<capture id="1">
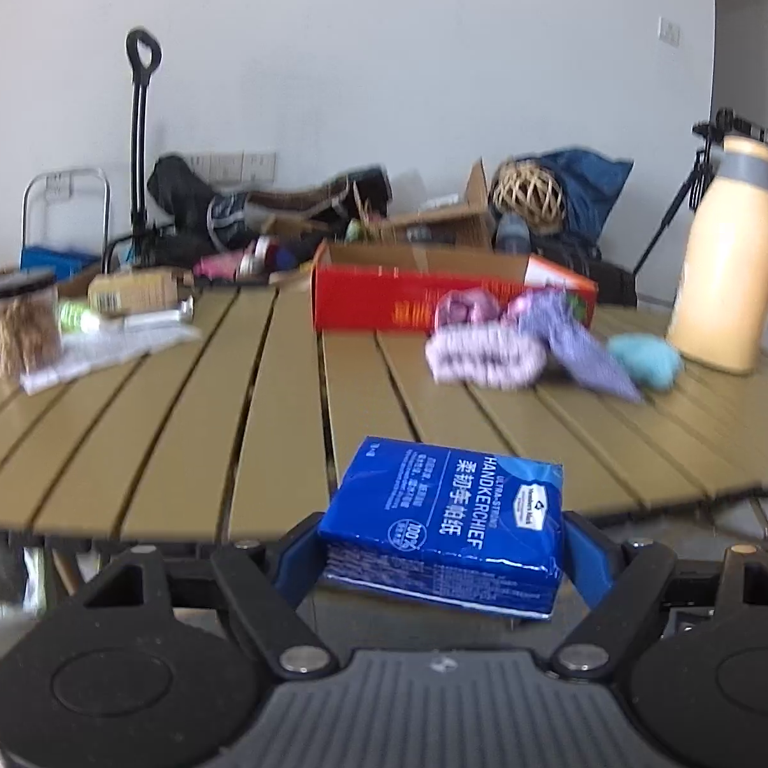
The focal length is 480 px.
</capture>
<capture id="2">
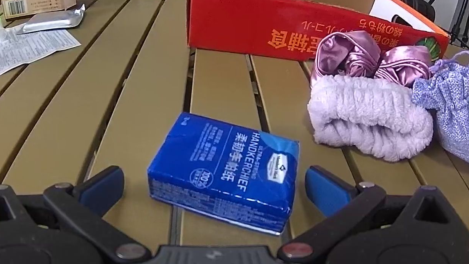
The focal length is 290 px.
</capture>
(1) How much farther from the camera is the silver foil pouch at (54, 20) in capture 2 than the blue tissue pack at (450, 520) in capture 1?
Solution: 204 mm
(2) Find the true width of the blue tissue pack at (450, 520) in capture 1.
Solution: roughly 66 mm
